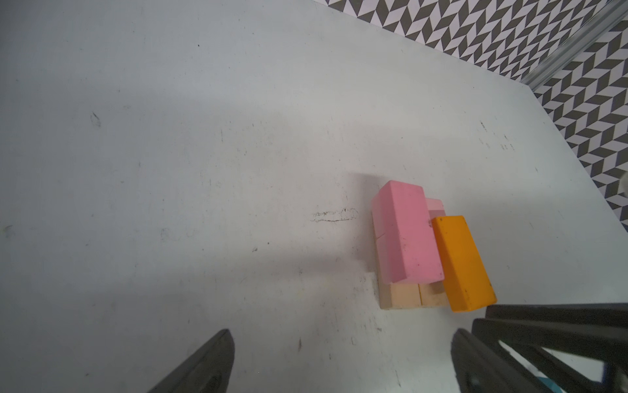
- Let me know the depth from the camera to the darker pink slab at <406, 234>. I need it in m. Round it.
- Somewhere near 0.14 m.
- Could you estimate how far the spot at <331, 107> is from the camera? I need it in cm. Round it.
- It's about 22 cm away.
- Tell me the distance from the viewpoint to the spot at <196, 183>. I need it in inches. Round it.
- The depth is 5 in.
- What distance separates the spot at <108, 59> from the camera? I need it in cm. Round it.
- I'd say 15 cm.
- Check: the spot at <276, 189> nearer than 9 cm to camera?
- no
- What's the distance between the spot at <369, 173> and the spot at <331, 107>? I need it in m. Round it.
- Somewhere around 0.08 m.
